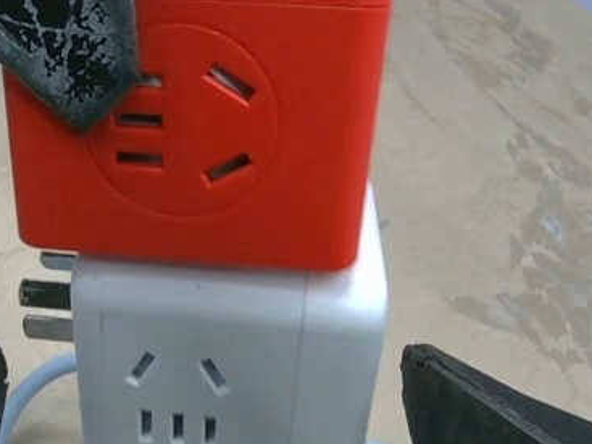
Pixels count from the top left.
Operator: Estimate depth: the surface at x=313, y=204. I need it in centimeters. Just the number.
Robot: 10.8
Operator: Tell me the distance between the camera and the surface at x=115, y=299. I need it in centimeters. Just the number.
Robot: 12.0
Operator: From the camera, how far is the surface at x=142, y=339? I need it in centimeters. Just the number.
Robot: 12.1
